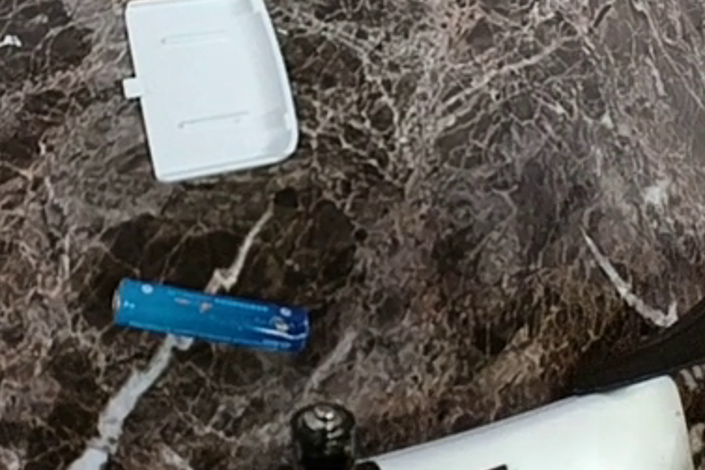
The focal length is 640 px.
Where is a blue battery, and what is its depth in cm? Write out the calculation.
Position in the image: (148, 306)
Edges: (113, 300), (306, 333)
Size in pixels = √((306 - 113)² + (333 - 300)²) = 196 px
Actual size ≈ 4.3 cm
Depth = focal length · actual size / size in pixels = 640 · 4.3 / 196 = 14.0 cm
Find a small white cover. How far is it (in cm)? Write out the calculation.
Position in the image: (210, 85)
Edges: (127, 97), (283, 66)
Size in pixels = √((283 - 127)² + (97 - 66)²) = 159 px
Actual size ≈ 3.9 cm
Depth = focal length · actual size / size in pixels = 640 · 3.9 / 159 = 15.7 cm
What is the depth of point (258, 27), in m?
0.164
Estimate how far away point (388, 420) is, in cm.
14.6
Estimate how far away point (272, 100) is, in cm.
16.0
